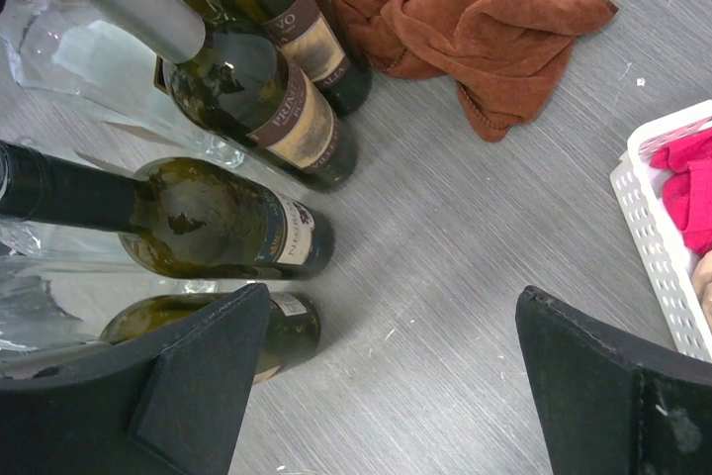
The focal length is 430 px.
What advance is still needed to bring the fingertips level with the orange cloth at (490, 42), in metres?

0.298 m

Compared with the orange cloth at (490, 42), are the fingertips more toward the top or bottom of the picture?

Bottom

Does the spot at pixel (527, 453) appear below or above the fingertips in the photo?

Below

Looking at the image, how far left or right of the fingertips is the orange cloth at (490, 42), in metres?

Right: 0.087 m

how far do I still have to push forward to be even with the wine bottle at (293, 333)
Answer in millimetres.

86 mm

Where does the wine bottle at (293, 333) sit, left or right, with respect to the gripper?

Left

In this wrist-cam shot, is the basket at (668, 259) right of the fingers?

Yes

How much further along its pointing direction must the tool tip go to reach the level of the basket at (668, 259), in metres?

0.109 m

